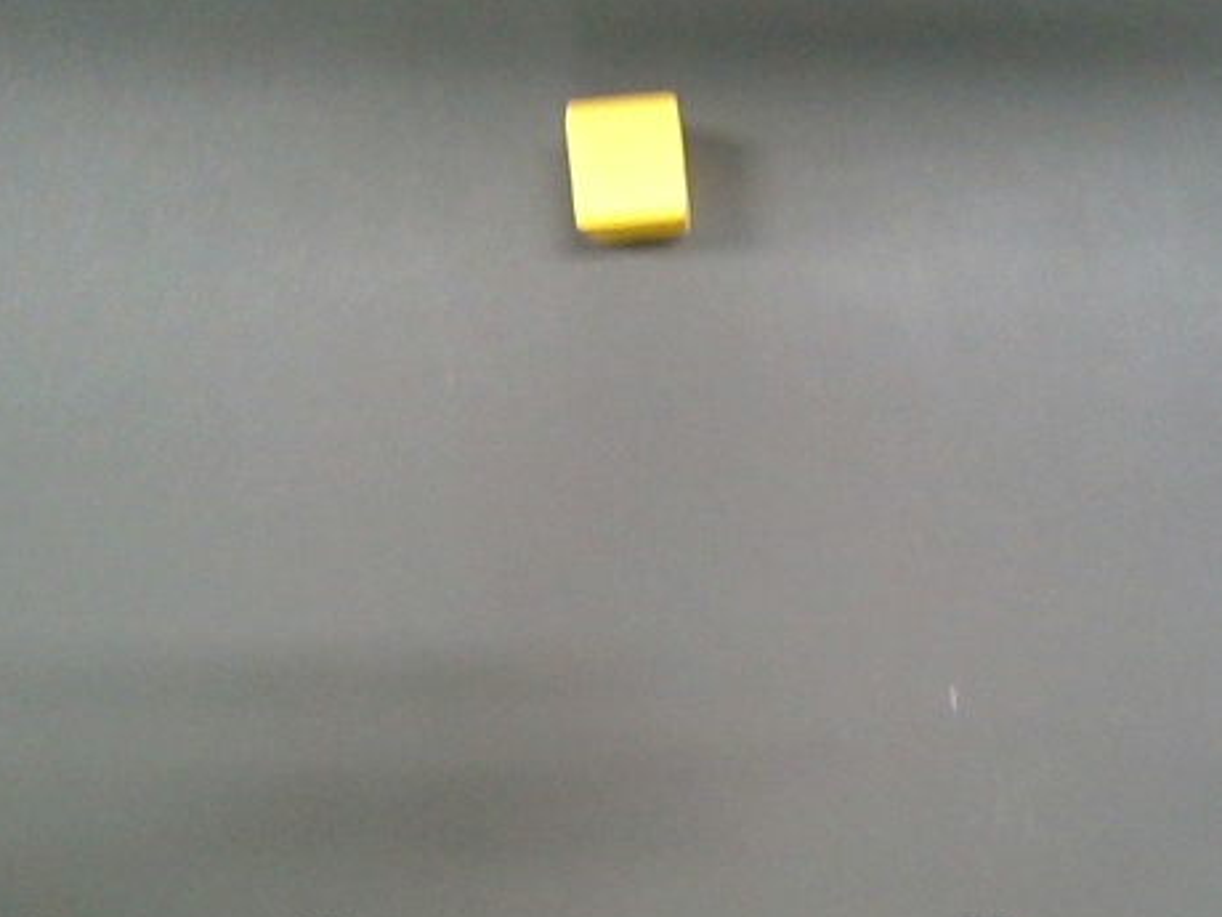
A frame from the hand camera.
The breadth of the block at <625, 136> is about 2.0 in.
